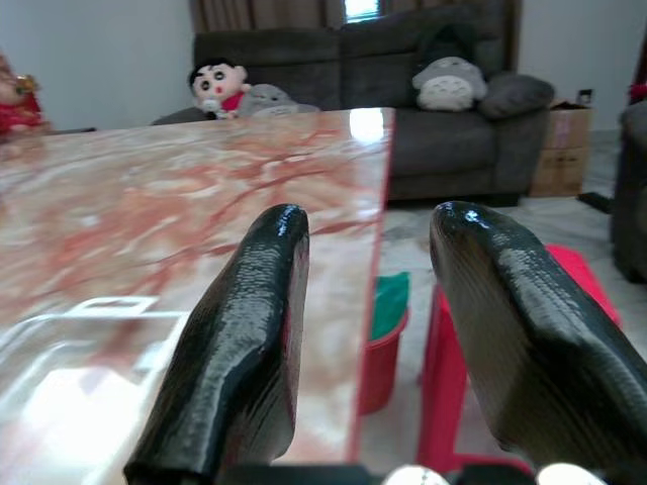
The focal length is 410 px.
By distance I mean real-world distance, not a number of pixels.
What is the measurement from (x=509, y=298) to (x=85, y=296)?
30.4 centimetres

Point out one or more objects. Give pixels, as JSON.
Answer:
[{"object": "cardboard box", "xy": [567, 152]}]

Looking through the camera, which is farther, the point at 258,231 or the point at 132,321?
the point at 132,321

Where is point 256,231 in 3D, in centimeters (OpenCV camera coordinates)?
(-1.2, -0.1, 7.7)

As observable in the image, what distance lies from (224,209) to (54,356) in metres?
0.203

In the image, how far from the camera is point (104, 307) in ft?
0.894

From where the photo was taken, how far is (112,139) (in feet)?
2.677

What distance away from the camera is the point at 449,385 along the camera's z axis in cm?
70.7

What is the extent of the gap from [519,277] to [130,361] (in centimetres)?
22.2

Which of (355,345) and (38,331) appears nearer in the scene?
(355,345)

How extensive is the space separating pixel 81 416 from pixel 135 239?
0.649ft

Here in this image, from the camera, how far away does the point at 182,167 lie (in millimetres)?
563

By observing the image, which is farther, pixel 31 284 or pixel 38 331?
pixel 31 284

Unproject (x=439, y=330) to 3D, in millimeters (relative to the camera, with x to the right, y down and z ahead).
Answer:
(202, 163, 704)

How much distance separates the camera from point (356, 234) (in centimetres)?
33.1

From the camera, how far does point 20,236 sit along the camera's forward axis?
412 mm

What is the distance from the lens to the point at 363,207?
1.233 feet

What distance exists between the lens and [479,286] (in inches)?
2.82
